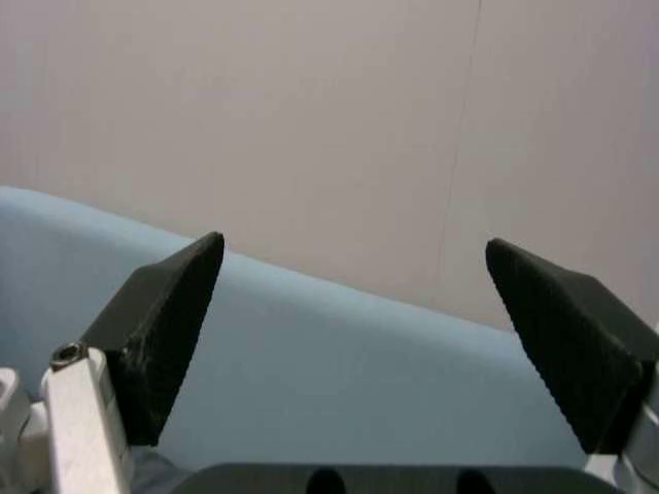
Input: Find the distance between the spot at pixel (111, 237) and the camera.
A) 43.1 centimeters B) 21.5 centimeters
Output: A
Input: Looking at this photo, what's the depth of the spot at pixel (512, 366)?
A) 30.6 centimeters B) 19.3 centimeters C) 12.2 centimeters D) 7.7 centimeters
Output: A
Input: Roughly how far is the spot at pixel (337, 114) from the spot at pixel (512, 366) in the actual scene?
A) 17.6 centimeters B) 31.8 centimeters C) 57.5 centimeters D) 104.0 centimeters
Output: B
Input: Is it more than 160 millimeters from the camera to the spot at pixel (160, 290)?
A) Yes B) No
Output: B
